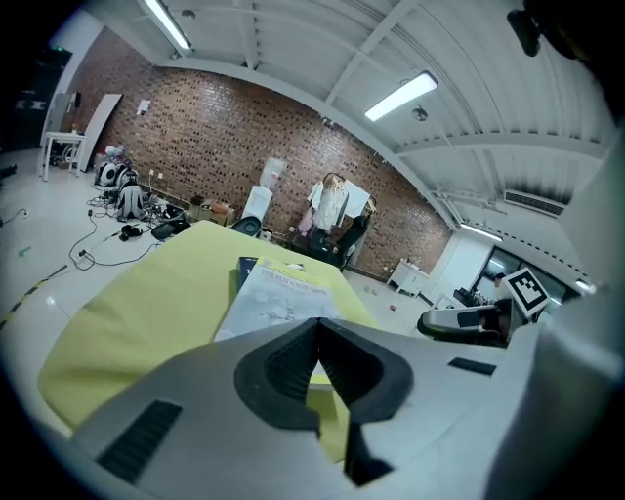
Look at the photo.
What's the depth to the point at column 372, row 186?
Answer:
276 cm
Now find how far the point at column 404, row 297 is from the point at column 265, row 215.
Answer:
382 cm
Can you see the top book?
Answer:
Yes
